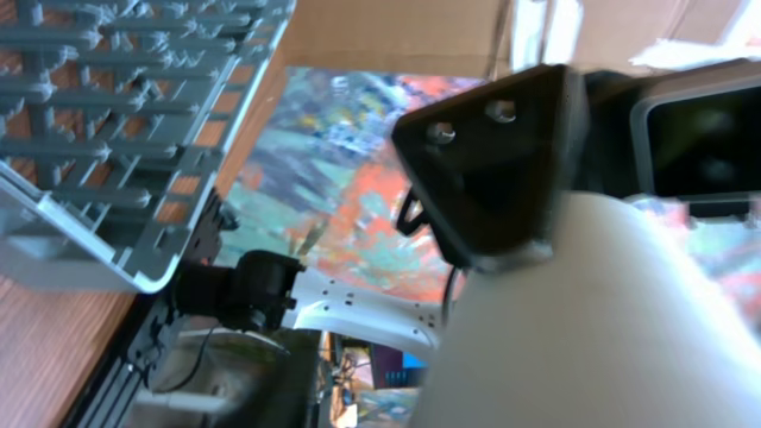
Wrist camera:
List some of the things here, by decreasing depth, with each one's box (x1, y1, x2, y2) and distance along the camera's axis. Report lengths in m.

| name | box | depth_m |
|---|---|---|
| colorful patterned rug | [219, 68, 761, 323] | 1.045 |
| gray dish rack | [0, 0, 295, 292] | 0.368 |

